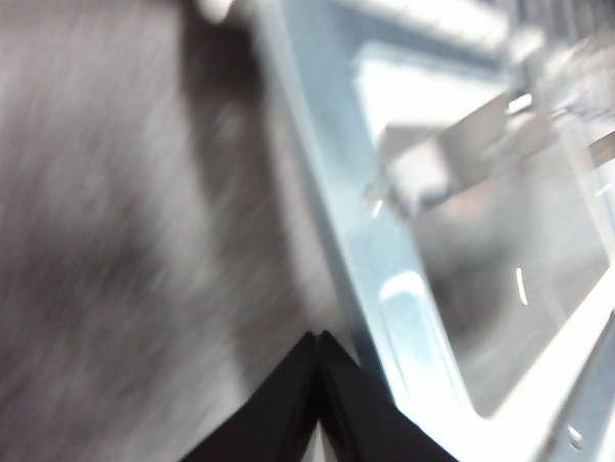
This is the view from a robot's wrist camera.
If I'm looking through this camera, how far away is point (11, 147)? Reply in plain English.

Approximately 0.111 meters.

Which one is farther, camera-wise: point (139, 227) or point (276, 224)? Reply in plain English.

Point (276, 224) is further away.

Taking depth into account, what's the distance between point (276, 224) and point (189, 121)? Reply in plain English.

It's about 0.046 meters.

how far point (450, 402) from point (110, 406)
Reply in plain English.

Roughly 0.108 meters.

